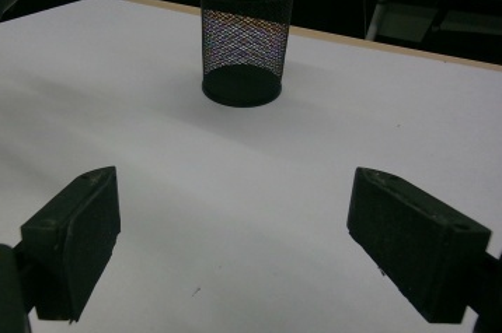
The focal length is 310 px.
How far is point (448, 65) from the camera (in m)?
0.352
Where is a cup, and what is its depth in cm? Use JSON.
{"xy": [243, 49], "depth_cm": 25.5}
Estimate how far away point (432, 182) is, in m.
0.216
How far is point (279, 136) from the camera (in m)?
0.260
